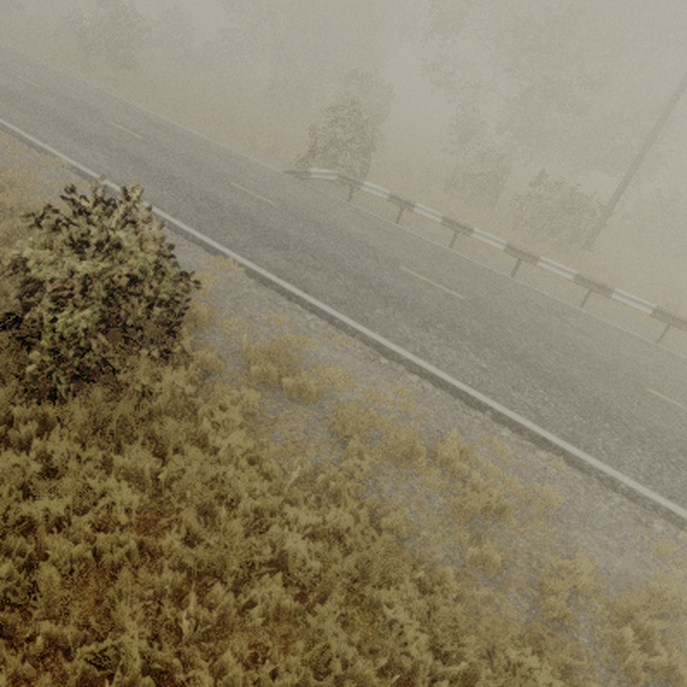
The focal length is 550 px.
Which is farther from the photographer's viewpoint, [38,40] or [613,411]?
[38,40]

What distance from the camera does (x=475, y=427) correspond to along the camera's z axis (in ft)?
30.0

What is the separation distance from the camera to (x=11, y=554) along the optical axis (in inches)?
192

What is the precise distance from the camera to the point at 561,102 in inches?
914

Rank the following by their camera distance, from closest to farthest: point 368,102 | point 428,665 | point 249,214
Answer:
point 428,665
point 249,214
point 368,102

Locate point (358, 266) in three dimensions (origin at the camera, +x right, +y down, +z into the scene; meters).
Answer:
(0.29, -1.80, 13.08)

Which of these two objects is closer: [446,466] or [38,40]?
[446,466]

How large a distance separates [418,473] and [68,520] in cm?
446

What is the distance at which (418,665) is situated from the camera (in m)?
5.23

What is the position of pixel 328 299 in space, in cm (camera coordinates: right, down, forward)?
(-34, -89, 1124)

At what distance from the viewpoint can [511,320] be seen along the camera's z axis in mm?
12937

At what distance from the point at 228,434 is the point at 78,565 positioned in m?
2.49

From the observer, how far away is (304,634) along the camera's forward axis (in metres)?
5.07

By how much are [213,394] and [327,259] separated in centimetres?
617

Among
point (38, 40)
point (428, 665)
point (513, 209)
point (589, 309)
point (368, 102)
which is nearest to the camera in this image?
point (428, 665)

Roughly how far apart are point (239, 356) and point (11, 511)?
14.4 ft

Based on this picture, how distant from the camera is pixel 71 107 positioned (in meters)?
18.3

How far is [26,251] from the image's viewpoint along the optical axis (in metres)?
6.12

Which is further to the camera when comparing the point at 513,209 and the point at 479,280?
the point at 513,209

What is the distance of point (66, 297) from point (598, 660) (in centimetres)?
735

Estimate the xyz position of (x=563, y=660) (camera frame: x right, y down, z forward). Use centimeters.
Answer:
(216, 316, 573)

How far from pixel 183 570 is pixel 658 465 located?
305 inches

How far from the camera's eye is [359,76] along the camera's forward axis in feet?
88.3
